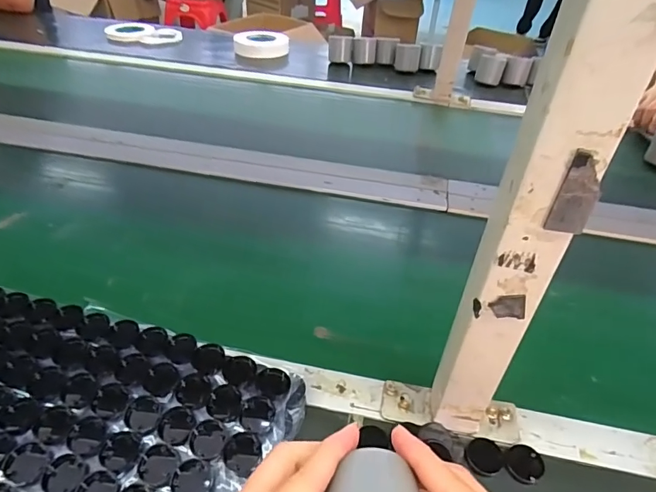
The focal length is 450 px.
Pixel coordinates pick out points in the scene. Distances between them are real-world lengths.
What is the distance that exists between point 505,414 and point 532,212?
0.24m

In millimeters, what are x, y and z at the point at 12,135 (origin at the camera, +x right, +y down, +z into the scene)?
(-787, -277, 1125)

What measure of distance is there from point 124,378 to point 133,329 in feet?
0.17

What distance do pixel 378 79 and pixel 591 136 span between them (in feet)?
2.97

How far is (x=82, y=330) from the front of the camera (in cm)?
43.5

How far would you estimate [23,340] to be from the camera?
427 mm

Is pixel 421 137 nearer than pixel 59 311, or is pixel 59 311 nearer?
pixel 59 311

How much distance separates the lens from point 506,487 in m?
0.37

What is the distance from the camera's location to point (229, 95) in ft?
3.50

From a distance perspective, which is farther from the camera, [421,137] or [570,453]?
[421,137]

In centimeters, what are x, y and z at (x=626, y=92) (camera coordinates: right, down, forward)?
(13.6, -7.0, 20.4)

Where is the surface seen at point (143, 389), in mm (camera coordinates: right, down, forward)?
(-161, 125, 395)

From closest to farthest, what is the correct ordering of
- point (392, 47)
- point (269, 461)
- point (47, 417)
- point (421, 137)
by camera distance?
point (269, 461)
point (47, 417)
point (421, 137)
point (392, 47)

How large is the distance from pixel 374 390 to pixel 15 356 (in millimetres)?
330

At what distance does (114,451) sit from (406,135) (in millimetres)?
713

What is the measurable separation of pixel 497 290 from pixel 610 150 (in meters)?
0.10

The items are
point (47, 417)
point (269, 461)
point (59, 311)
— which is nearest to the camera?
point (269, 461)

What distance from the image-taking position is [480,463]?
0.38m

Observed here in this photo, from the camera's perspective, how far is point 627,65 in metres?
0.20

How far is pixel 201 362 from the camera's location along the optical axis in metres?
0.41

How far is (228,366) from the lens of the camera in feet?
1.33

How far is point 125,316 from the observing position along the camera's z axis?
1.511ft

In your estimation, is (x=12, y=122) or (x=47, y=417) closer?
(x=47, y=417)
